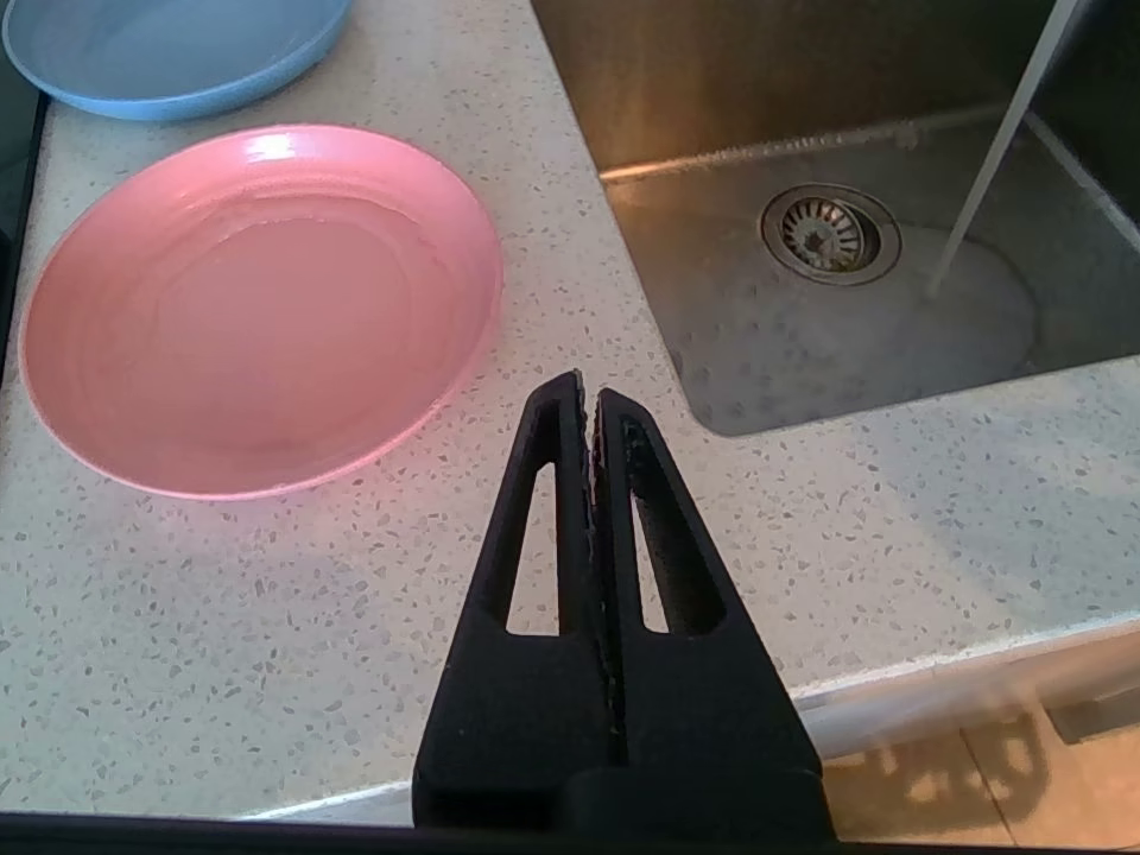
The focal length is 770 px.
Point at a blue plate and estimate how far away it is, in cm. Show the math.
Location: (147, 61)
Edge pixels: (11, 60), (320, 60)
Size in pixels = 320 - 11 = 309 px
Physical size: about 17.4 cm
Depth = focal length * physical size / size in pixels = 770 * 17.4 / 309 = 43.4 cm
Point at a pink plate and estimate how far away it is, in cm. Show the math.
Location: (258, 322)
Edge pixels: (36, 410), (486, 215)
Size in pixels = sqrt((486 - 36)^2 + (410 - 215)^2) = 490 px
Physical size: about 20.9 cm
Depth = focal length * physical size / size in pixels = 770 * 20.9 / 490 = 32.8 cm
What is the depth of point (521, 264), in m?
0.369
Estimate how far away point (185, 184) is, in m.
0.388
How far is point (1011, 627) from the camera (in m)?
0.268
